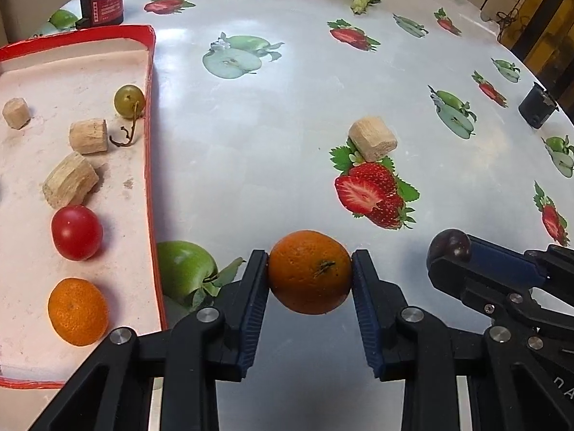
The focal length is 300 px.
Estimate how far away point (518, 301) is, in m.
0.10
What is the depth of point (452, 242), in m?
0.14
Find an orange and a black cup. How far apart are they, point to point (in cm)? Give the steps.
Orange: at (309, 267), depth ≈ 10.6 cm
Black cup: at (537, 108), depth ≈ 39.3 cm
Gap in the image plane ≈ 42.7 cm
Depth gap = 39.3 − 10.6 = 28.7 cm
Total distance = √(gap in the image plane² + depth gap²) = √(42.7² + 28.7²) = 51.4 cm
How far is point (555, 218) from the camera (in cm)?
28.5
